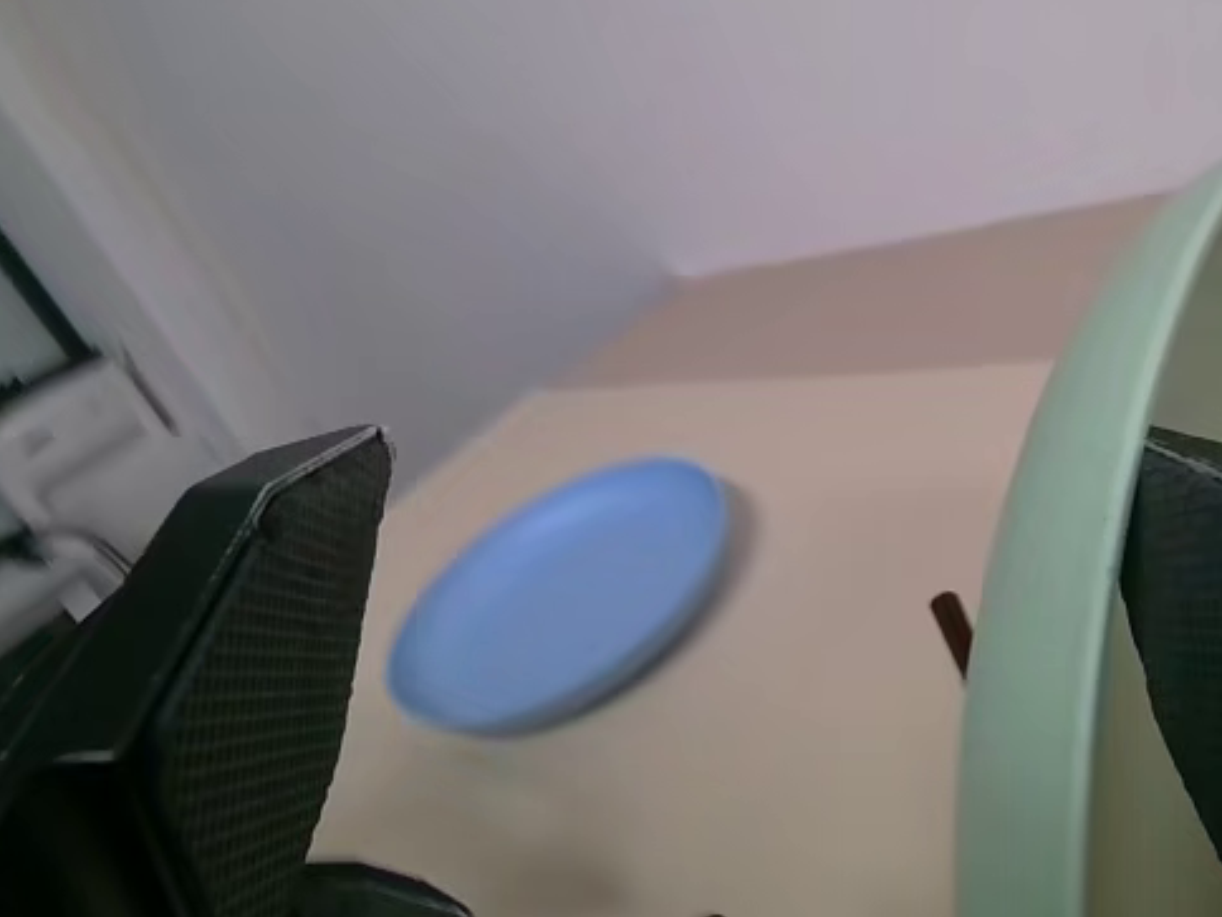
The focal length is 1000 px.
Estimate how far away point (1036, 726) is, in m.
0.082
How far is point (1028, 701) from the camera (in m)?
0.084
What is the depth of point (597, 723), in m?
0.417
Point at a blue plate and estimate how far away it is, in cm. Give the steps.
Position in the image: (488, 635)
Opposite edges: (410, 711), (722, 488)
Apparent span = sqrt((722 - 410)**2 + (711 - 488)**2) = 384 px
Real span ~ 18.6 cm
Depth = focal length * real span / apparent span = 1000 * 18.6 / 384 = 48.4 cm
